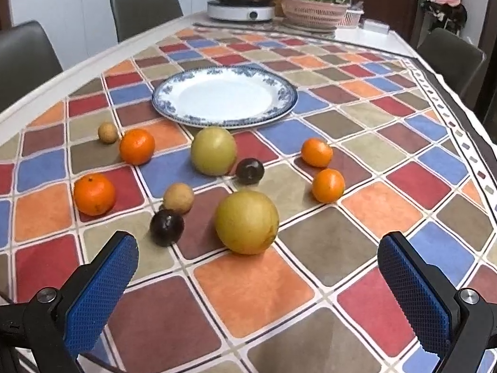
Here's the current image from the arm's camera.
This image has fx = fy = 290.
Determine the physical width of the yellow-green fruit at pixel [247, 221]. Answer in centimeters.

4.7 cm

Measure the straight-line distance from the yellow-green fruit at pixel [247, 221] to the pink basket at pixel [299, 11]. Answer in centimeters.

81.0 cm

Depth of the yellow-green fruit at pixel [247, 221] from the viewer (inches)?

7.8 in

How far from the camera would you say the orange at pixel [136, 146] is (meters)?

0.281 m

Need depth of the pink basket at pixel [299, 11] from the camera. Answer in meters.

0.841 m

